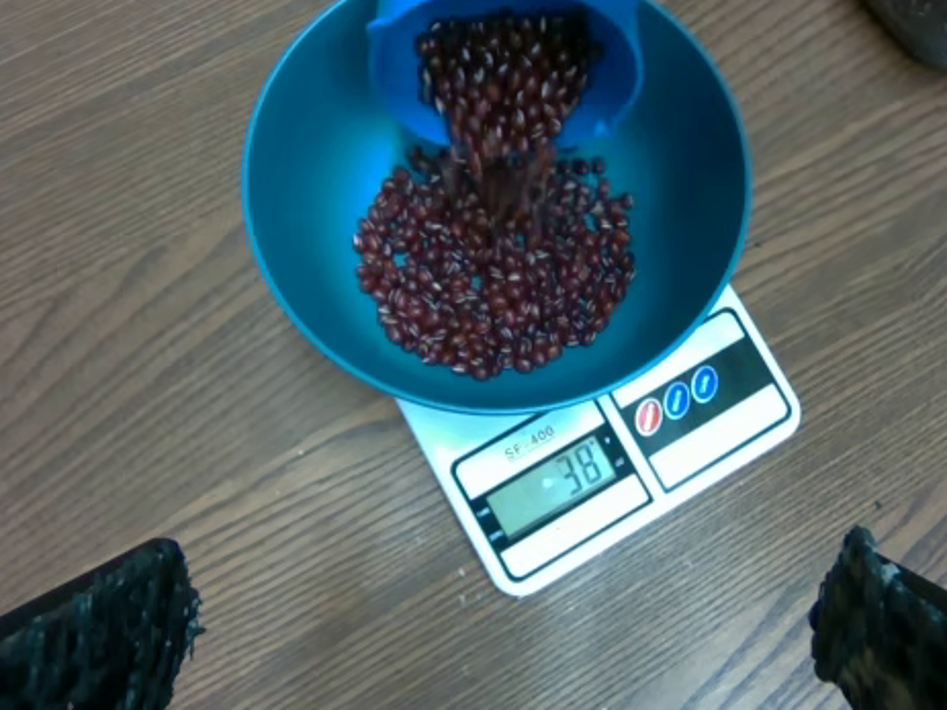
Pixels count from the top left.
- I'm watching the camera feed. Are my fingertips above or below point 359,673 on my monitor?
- above
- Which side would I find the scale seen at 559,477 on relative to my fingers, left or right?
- right
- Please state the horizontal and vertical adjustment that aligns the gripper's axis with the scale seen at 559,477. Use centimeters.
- right by 1.8 centimeters, down by 10.0 centimeters
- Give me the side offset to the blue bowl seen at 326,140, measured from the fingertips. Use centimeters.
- left by 7.4 centimeters
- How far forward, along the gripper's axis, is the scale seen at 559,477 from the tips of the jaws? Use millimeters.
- 153 millimeters
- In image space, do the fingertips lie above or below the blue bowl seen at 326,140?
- below
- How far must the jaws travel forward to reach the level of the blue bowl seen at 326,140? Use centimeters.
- 19.5 centimeters
